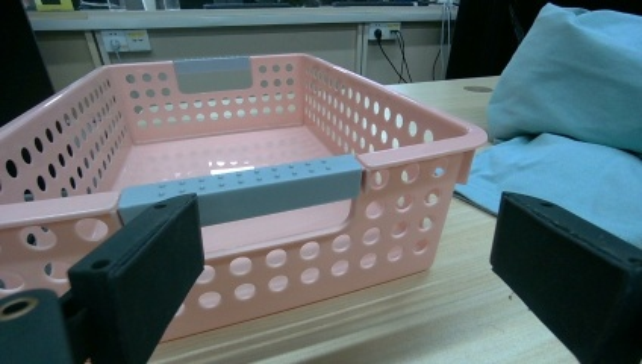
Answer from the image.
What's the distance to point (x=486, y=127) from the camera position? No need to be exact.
0.39 m.
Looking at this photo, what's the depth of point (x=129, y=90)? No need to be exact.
0.33 m.
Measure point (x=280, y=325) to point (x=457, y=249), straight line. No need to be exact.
0.12 m.
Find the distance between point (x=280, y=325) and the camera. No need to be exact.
0.15 m.
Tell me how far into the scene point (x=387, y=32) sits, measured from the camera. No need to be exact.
1.68 m.
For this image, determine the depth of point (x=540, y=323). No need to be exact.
0.15 m.
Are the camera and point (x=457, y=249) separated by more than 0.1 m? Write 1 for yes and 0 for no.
1
